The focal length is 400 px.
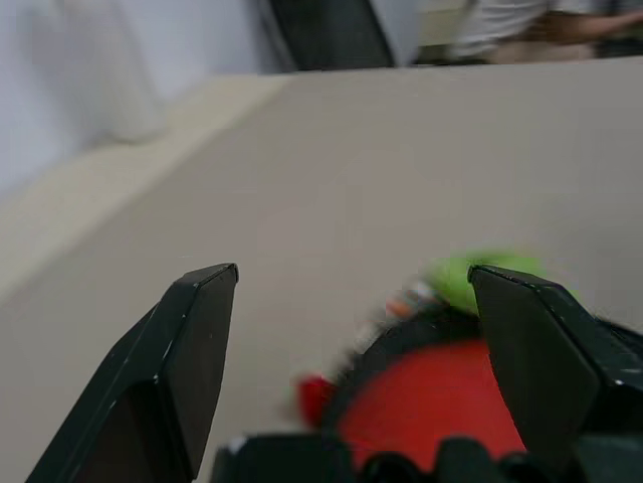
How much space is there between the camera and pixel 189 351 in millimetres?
67

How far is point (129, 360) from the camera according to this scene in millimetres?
62

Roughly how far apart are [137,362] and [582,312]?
0.076 meters

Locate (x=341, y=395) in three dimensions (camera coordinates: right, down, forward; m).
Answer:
(0.009, 0.070, 0.181)

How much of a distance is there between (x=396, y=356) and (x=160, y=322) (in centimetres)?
14.4

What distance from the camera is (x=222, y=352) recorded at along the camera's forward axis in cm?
8.7

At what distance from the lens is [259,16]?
96.0 cm

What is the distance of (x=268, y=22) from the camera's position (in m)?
0.937

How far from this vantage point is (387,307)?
0.243 metres

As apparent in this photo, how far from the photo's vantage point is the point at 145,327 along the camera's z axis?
67 millimetres

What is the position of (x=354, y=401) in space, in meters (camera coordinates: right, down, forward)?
(0.015, 0.071, 0.177)

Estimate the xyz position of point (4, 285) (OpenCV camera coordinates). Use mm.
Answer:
(-270, 35, 332)

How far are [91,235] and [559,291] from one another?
398 millimetres

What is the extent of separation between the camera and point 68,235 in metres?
0.381

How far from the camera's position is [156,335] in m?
0.065
